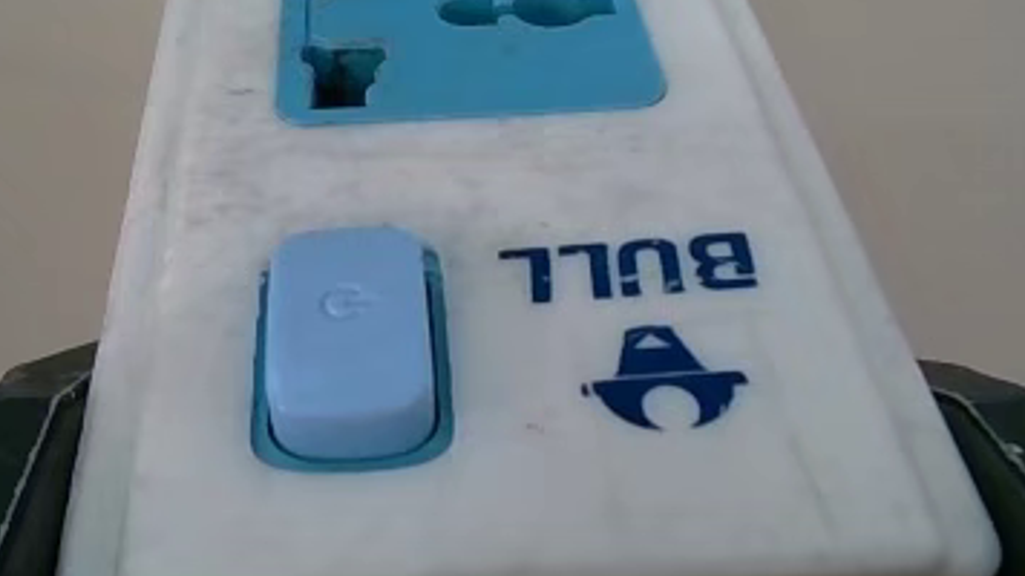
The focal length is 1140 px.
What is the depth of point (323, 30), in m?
0.10
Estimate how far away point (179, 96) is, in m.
0.10
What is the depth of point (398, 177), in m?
0.09
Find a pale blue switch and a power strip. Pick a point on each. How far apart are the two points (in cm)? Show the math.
Pale blue switch: pixel (352, 390), depth ≈ 6.8 cm
Power strip: pixel (525, 476), depth ≈ 6.8 cm
Gap in the image plane ≈ 1.1 cm
Depth gap = 6.8 − 6.8 = 0.0 cm
Straight-line distance = √(gap in the image plane² + depth gap²) = √(1.1² + 0.0²) = 1.1 cm
